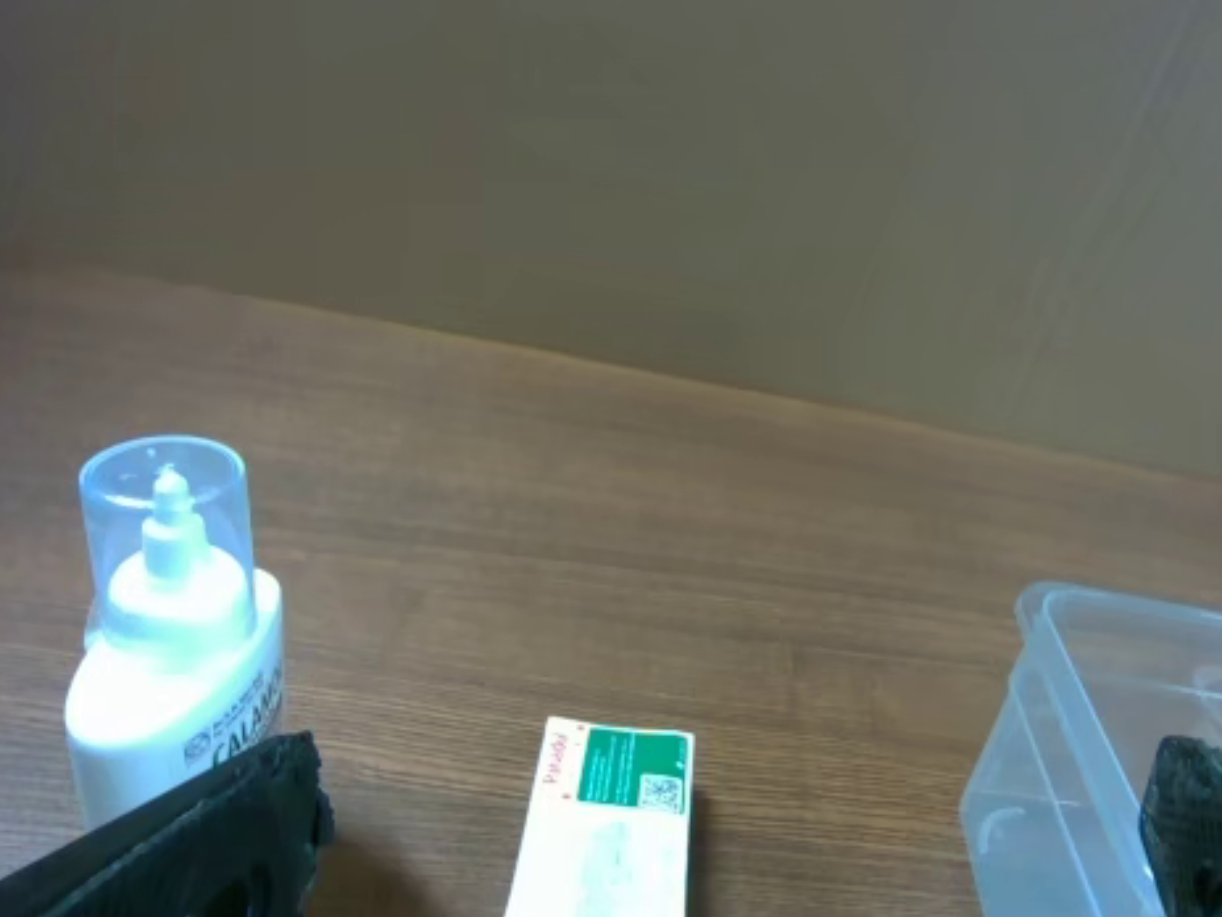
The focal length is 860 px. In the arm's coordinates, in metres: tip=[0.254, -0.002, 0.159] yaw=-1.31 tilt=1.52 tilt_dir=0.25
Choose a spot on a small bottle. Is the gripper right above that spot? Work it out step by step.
Small bottle: at (172, 702)
Where the gripper would land: below the picture
Offset right in the picture ≈ -0.108 m
Offset up in the picture ≈ 0.069 m
Picture right, in the arm's axes = (cos(yaw), sin(yaw)) = (cos(-1.31), sin(-1.31)) = (0.258, -0.966)
Picture up, in the arm's axes = (-sin(yaw), cos(yaw)) = (0.966, 0.258)
Move = offset right × picture right + offset up × picture up = -0.108 × (0.258, -0.966) + 0.069 × (0.966, 0.258) = (0.039, 0.122) m
Target = tip + move = (0.254, -0.002) + (0.039, 0.122) = (0.293, 0.120) m
Distance to move = √(0.039² + 0.122²) = 0.128 m
Lined up (within 0.02 m)? 0.128 ≥ 0.02, so no
